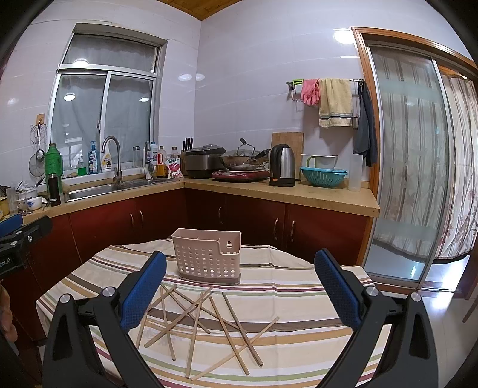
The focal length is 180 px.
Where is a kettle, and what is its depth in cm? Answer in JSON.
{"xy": [281, 161], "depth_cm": 94.0}
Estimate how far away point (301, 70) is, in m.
1.090
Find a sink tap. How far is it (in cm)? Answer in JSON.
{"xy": [118, 175], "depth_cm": 117.0}
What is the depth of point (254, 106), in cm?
140.2
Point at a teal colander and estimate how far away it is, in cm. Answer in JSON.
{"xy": [319, 177], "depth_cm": 95.9}
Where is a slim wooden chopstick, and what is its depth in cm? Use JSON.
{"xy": [238, 322], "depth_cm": 34.3}
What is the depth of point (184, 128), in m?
1.768
